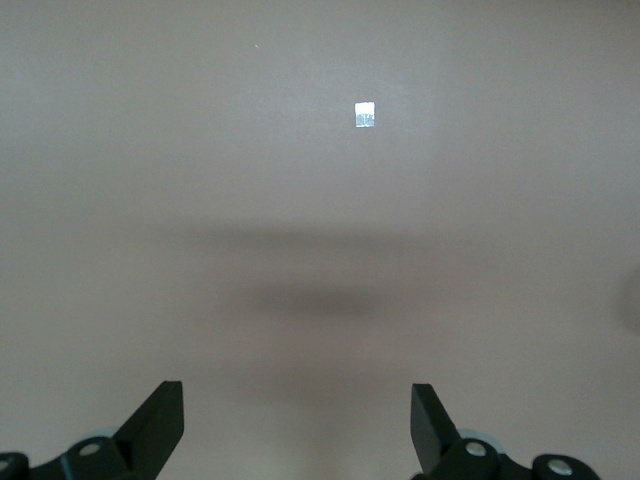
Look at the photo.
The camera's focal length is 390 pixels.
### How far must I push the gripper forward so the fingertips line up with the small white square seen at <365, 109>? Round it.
Estimated 0.36m.

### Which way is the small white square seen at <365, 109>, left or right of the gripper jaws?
Right, no doubt.

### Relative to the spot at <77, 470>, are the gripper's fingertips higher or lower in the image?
The gripper's fingertips are higher in the image.

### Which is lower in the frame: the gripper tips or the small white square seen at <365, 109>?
The gripper tips are lower in the frame.

